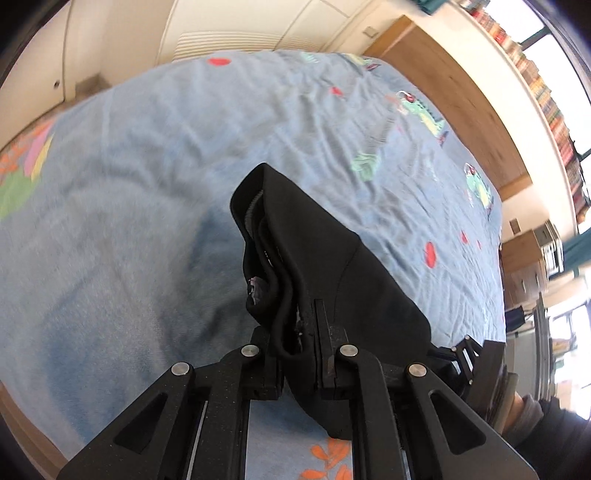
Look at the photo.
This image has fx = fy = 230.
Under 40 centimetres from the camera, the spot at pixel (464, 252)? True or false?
False.
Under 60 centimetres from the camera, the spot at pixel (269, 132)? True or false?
True.
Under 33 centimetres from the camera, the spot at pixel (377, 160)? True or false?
False.
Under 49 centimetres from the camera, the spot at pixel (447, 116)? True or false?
False.
